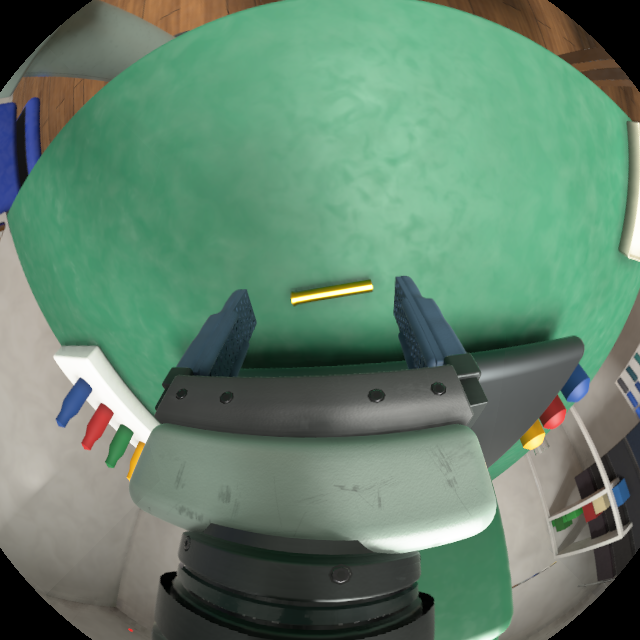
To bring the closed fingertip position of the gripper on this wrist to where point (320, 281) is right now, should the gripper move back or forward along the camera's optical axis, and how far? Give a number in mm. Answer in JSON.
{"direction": "forward", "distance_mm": 141}

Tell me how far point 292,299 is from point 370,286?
9.6cm

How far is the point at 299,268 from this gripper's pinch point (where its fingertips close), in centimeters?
14.4

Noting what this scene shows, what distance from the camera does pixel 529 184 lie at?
187mm

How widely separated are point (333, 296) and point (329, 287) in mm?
12

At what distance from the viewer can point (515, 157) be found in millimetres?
172

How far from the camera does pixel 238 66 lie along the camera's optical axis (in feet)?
0.457

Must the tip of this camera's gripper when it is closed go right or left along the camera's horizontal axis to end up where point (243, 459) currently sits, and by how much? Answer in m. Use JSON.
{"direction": "left", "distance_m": 0.019}

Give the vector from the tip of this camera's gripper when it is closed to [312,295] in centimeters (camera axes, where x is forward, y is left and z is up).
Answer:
(13.4, 1.0, 1.7)

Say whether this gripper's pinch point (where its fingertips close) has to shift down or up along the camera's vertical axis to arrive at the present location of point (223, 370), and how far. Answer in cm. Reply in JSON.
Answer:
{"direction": "down", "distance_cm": 3.8}

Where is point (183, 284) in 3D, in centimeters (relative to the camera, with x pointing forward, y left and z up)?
(30.3, 19.9, 5.2)

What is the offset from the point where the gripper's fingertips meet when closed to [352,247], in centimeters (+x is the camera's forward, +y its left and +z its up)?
(11.4, -3.7, 7.2)

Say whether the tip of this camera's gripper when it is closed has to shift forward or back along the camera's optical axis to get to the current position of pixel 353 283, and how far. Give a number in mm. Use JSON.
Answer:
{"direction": "forward", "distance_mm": 129}

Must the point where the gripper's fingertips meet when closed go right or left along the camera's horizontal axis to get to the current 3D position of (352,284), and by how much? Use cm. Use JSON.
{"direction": "right", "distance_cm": 3.8}

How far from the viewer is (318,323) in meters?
0.332

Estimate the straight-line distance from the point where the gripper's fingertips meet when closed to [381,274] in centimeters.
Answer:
15.8

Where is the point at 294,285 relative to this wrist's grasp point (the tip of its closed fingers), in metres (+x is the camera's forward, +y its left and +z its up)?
(0.146, 0.033, 0.031)

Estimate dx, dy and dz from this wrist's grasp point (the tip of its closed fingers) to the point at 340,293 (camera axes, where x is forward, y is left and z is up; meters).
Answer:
(0.131, -0.024, 0.019)

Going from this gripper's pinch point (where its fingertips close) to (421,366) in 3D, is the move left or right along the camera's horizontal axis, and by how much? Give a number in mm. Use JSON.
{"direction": "right", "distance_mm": 44}

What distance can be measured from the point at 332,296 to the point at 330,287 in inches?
0.44
